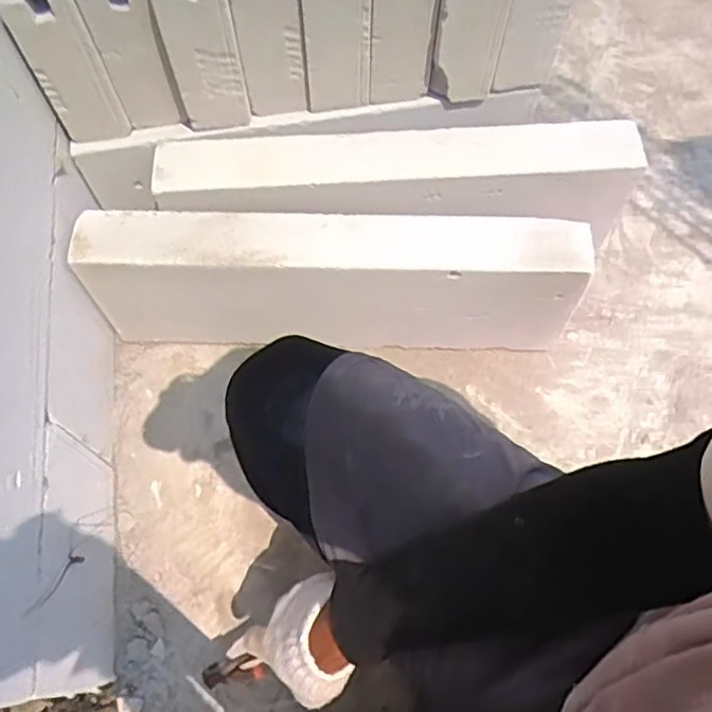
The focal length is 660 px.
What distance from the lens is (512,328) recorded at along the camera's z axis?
859mm

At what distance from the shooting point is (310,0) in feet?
2.180

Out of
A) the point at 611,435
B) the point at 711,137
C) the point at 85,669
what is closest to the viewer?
the point at 85,669

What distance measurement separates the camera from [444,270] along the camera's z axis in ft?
2.408

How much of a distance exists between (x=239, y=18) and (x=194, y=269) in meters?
0.262

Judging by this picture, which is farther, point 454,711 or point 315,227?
point 315,227

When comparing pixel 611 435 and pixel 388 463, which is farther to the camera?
pixel 611 435

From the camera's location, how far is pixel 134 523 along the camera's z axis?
809 mm

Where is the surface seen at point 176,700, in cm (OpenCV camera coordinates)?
(-20.2, 38.7, 74.5)

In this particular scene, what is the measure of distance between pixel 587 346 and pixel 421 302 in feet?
0.896

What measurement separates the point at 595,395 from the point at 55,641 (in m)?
0.692

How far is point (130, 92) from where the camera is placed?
74.4cm

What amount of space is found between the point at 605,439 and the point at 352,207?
1.443ft

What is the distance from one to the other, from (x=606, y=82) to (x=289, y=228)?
0.663 metres

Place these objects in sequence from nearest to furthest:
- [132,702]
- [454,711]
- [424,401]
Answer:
[454,711] → [424,401] → [132,702]

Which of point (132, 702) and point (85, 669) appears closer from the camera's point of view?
point (85, 669)

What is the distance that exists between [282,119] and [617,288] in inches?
20.35

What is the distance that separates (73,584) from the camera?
0.657 m

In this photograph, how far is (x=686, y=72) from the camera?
1102 mm

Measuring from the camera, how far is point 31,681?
552mm

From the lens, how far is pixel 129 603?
2.509 feet

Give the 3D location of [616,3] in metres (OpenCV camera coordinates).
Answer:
(0.439, -0.595, 1.122)

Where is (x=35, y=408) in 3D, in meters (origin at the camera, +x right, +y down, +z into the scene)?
(-0.301, 0.049, 0.622)
